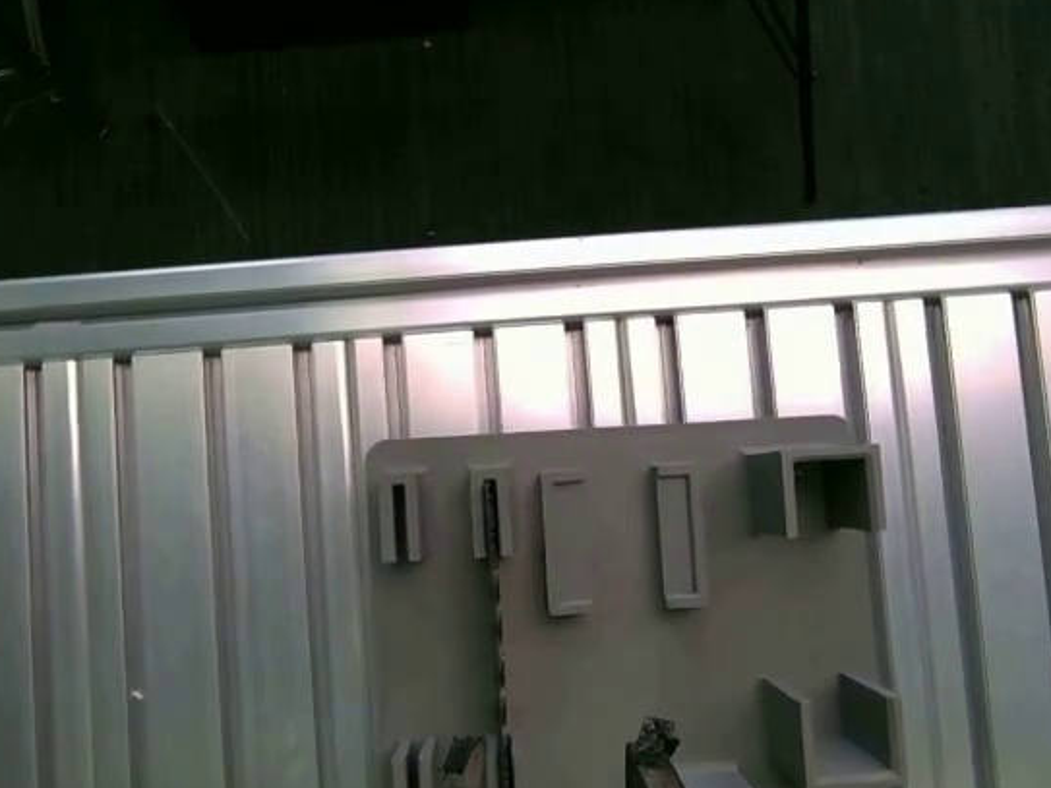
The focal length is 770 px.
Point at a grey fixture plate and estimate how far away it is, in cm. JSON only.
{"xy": [647, 603], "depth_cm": 32.0}
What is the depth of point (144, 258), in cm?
113.4
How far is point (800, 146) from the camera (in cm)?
115.6
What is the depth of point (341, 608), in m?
0.326
